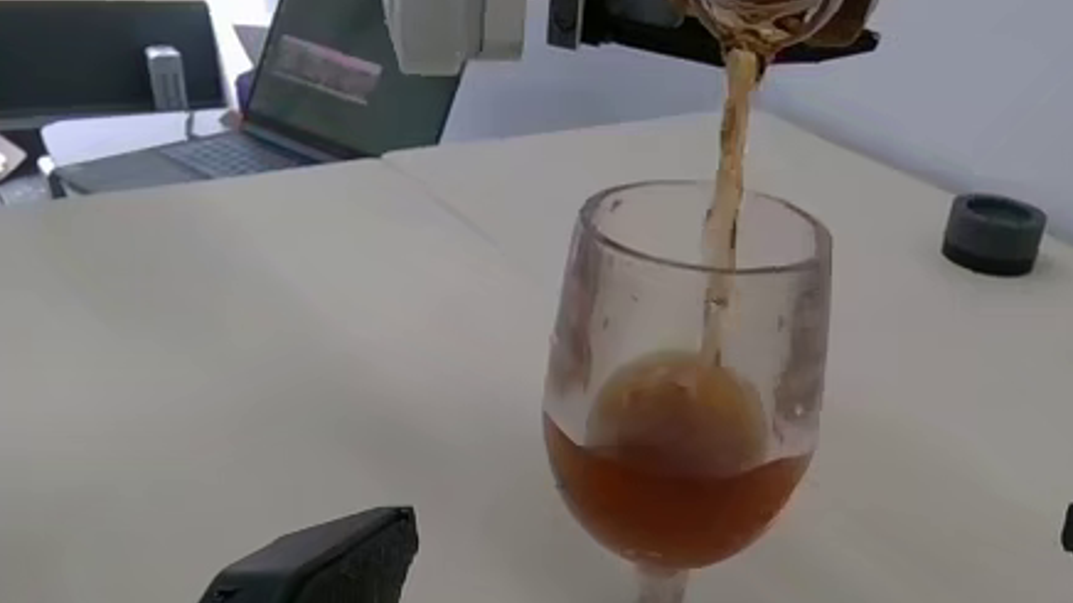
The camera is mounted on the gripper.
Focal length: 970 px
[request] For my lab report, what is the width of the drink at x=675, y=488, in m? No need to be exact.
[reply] 0.05
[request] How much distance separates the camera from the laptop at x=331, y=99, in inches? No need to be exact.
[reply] 45
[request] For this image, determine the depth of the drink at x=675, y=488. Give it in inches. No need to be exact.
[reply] 9
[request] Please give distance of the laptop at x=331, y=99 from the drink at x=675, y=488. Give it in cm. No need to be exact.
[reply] 108
